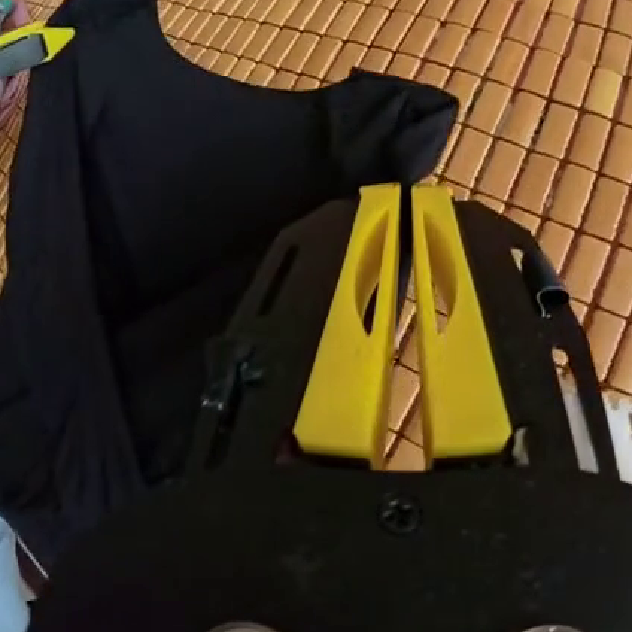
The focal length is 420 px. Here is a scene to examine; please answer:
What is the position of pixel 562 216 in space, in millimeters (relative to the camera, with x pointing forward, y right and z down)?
(248, 169, -61)

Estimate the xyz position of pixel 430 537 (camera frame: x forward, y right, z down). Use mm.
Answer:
(51, 13, 29)

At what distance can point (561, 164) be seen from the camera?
248 mm

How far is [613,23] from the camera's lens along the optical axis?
224mm

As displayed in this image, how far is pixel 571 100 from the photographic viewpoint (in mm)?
242

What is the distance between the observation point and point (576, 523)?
47 millimetres

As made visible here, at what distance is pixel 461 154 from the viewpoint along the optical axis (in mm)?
279

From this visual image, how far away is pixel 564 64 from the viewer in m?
0.244

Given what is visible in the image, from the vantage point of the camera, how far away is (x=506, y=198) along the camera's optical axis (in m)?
0.265

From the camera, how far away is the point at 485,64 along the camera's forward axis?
0.886ft

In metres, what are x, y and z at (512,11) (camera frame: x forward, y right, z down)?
(0.260, 0.162, -0.253)

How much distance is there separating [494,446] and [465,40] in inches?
13.39

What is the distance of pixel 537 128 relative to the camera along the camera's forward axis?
255 mm
